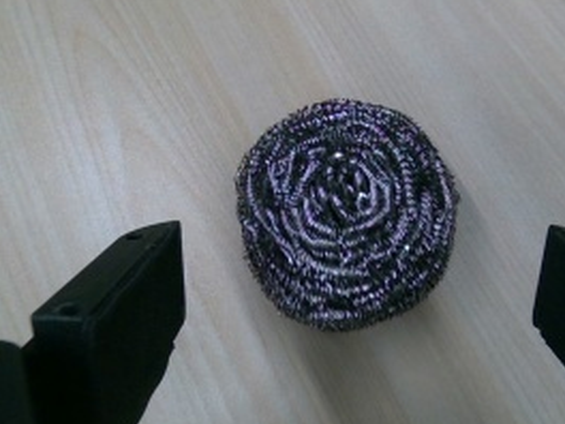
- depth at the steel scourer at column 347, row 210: 4.4 inches
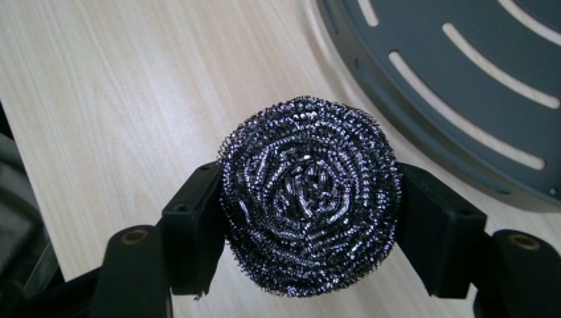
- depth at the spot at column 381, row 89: 6.7 inches
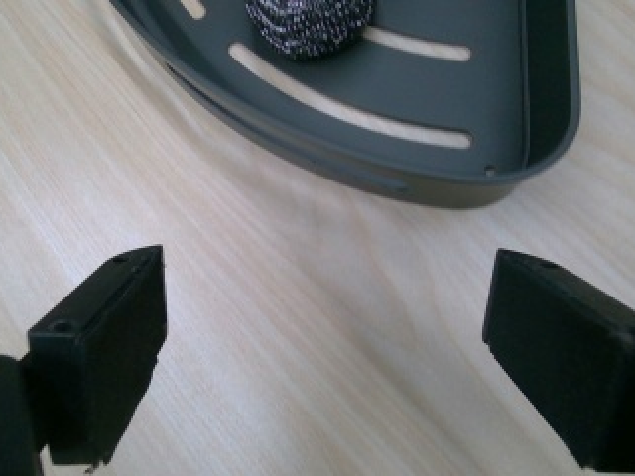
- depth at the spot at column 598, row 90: 7.6 inches
